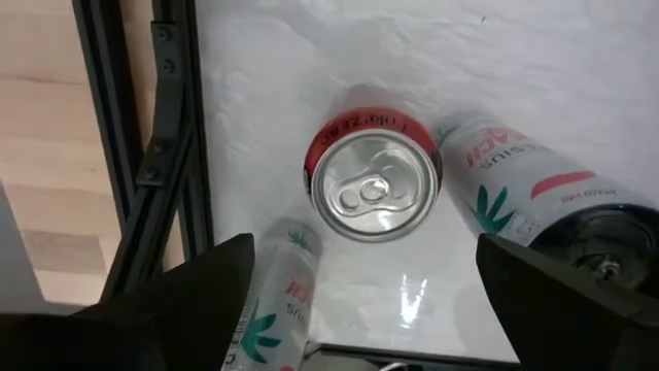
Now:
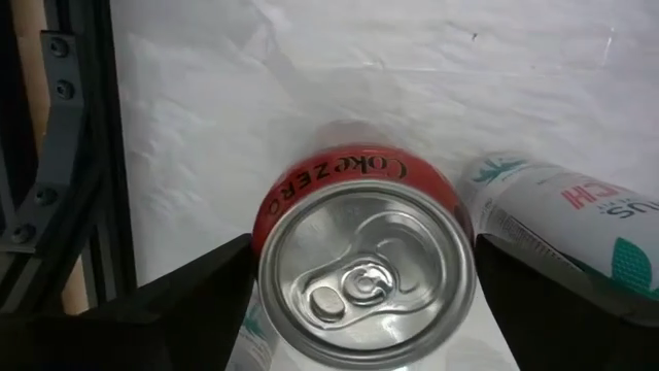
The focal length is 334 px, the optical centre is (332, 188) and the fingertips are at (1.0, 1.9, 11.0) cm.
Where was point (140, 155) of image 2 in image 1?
[215, 115]
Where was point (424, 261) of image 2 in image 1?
[409, 180]
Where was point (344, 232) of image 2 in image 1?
[364, 159]
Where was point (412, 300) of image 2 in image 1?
[400, 203]
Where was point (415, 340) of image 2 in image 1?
[399, 228]
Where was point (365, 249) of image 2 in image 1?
[375, 171]
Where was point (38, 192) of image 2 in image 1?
[157, 144]
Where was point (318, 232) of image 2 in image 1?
[349, 158]
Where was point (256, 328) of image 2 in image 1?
[306, 245]
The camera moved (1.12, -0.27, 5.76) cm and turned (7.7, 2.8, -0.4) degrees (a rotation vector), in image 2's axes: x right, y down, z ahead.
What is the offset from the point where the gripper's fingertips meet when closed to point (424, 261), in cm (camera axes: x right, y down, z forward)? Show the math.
In image 1: (409, 180)
Lens distortion: small
With the camera's turn undone = (409, 180) rotated by (-7.7, -2.8, 0.4) degrees = (392, 225)
Shift in y = 225 − 261 = -36 px
Pixels from centre = 225 − 188 = 37 px
Depth = (focal length × move down − pixels from centre × move ahead) ÷ shift = (334 × (-0.27) − 37 × 5.76) ÷ (-36) = (-90.18 − 213.12) ÷ (-36) = -303.3 ÷ (-36) = 8.4 cm
Right of the camera = (x − centre x) × depth ÷ focal length = (424 − 332) × 8.4 ÷ 334 = 2.3 cm
Down from the camera = (y − centre y) × depth ÷ focal length = (261 − 188) × 8.4 ÷ 334 = 1.8 cm
Offset = (right, down, depth) − fingertips = (2.3, 1.8, 8.4) − (1.0, 1.9, 11.0) = (1.3, -0.1, -2.6) cm
Between the fingers? yes
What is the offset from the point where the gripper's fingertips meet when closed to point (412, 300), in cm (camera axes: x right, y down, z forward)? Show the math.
In image 1: (400, 203)
Lens distortion: small
With the camera's turn undone = (400, 203) rotated by (-7.7, -2.8, 0.4) degrees = (384, 249)
Shift in y = 249 − 300 = -51 px
Pixels from centre = 249 − 188 = 61 px
Depth = (focal length × move down − pixels from centre × move ahead) ÷ shift = (334 × (-0.27) − 61 × 5.76) ÷ (-51) = (-90.18 − 351.36) ÷ (-51) = -441.54 ÷ (-51) = 8.7 cm
Right of the camera = (x − centre x) × depth ÷ focal length = (412 − 332) × 8.7 ÷ 334 = 2.1 cm
Down from the camera = (y − centre y) × depth ÷ focal length = (300 − 188) × 8.7 ÷ 334 = 2.9 cm
Offset = (right, down, depth) − fingertips = (2.1, 2.9, 8.7) − (1.0, 1.9, 11.0) = (1.1, 1.0, -2.3) cm
Between the fingers? maybe
